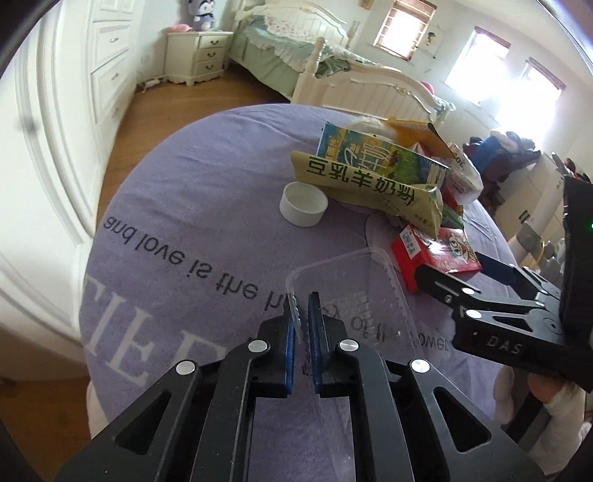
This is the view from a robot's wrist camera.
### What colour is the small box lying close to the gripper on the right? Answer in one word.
Red

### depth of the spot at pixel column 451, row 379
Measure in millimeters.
130mm

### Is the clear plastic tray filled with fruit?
No, there is no fruit in the clear plastic tray.

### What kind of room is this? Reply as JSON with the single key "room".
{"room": "bedroom"}

